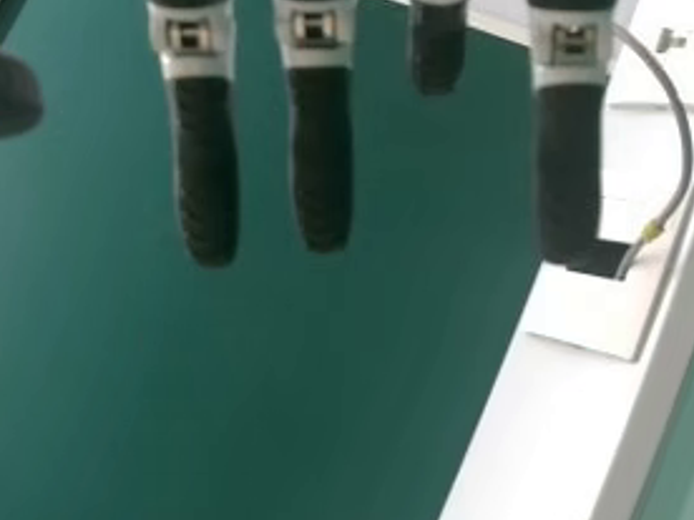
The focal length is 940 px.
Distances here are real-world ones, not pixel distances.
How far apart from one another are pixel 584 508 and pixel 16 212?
1.141 ft

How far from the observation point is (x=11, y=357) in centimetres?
51.0

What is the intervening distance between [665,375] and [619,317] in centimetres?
3.7

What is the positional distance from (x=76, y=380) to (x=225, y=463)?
0.09 m

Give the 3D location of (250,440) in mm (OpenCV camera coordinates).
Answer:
(-51, 96, 492)

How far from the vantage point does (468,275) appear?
1.639ft

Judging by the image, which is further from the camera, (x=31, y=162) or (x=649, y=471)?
(x=31, y=162)

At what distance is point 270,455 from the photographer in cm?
49.0

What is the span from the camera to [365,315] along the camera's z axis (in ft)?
1.64

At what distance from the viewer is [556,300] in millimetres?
459

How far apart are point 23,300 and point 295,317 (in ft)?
0.51

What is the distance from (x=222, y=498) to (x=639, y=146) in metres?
0.28

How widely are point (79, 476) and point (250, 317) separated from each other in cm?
12.7

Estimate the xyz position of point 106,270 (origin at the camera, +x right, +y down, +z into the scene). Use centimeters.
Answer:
(-13.4, 0.7, 51.5)

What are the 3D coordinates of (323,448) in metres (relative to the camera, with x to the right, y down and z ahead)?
(-0.013, 0.099, 0.488)

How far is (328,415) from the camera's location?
491 millimetres

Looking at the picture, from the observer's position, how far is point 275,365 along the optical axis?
49.8cm

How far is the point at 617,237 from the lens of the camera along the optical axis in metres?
0.43

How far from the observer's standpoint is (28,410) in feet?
1.65
